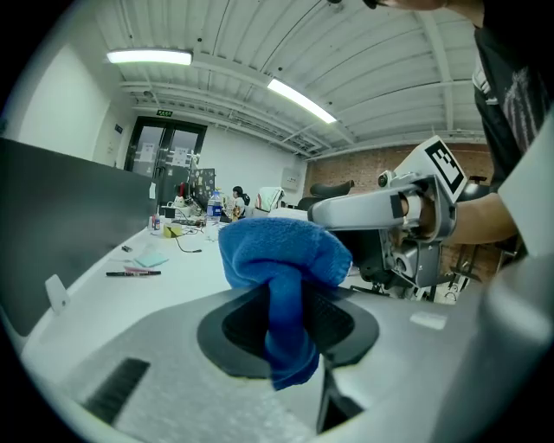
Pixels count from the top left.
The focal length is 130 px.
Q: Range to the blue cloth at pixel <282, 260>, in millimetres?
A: That's 89 mm.
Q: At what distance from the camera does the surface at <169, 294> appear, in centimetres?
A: Roughly 19.7 cm.
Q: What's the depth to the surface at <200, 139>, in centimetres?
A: Approximately 269.6 cm.
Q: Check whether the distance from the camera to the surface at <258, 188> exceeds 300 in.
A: No
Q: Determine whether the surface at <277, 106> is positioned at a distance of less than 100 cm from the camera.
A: No
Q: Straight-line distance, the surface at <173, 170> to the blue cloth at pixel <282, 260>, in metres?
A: The distance is about 3.770 m.
